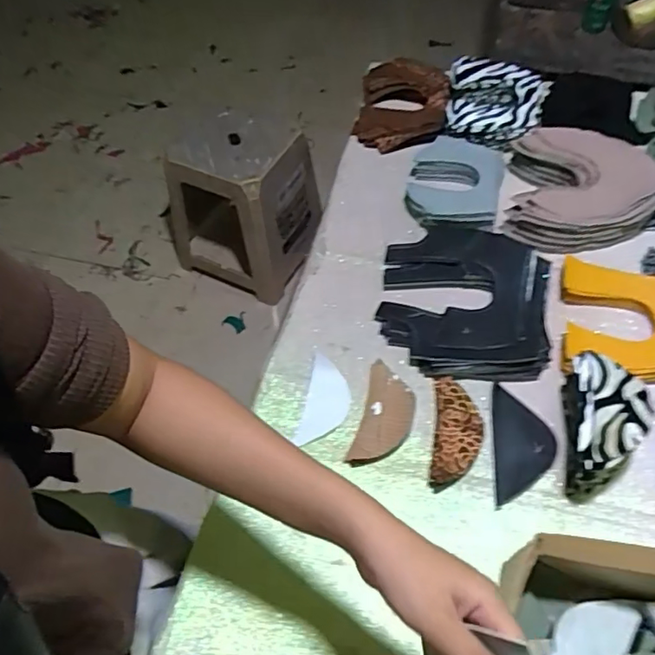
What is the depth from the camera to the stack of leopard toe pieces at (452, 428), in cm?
57.9
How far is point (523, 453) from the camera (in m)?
0.570
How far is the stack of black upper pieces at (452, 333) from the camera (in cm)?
66.4
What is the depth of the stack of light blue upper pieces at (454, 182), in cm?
76.7
